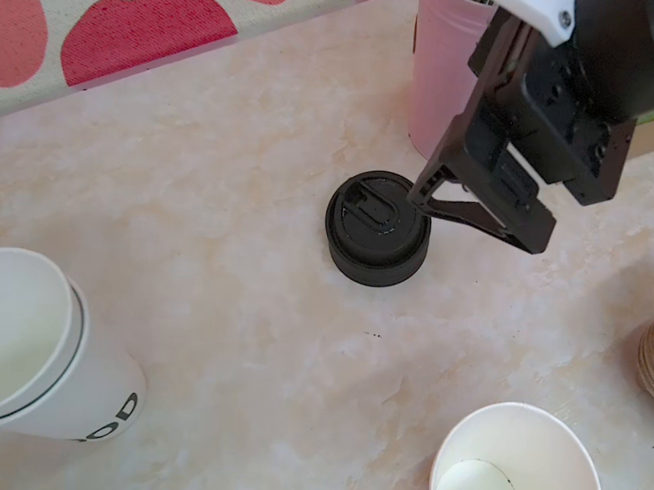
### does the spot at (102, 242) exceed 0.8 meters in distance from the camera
no

